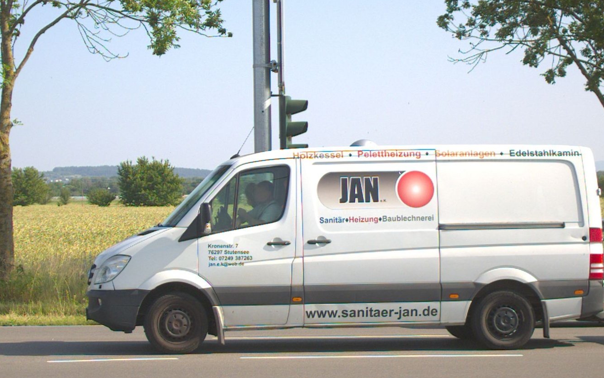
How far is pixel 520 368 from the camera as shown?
15.4 meters

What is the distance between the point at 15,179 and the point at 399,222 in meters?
17.1

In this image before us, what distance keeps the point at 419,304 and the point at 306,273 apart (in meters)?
1.29

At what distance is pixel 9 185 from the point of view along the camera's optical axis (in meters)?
32.9

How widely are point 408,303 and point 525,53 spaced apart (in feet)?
53.1

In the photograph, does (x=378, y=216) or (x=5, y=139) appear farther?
(x=5, y=139)

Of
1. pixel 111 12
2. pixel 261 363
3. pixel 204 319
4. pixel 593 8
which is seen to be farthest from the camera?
pixel 593 8

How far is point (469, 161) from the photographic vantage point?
17.4m

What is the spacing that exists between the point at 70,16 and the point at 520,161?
17.8m

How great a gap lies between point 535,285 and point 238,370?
13.5 feet

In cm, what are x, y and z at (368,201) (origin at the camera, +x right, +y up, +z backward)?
(74, -13, -1728)

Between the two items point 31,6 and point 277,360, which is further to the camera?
point 31,6

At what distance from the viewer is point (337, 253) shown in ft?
56.4

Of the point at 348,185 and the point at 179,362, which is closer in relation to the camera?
the point at 179,362

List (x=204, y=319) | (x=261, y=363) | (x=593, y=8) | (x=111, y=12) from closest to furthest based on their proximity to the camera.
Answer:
(x=261, y=363)
(x=204, y=319)
(x=111, y=12)
(x=593, y=8)

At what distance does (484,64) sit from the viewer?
1329 inches

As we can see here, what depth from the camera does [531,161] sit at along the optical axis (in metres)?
17.5

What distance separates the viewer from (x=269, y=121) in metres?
24.5

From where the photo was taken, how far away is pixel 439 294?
1724cm

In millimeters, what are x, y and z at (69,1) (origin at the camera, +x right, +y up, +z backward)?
(-4803, 3851, -32190)

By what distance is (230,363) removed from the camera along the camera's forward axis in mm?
15994

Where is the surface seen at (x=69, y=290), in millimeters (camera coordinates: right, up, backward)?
(-4884, -2110, -32529)

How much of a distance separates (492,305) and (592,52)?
17.6 meters
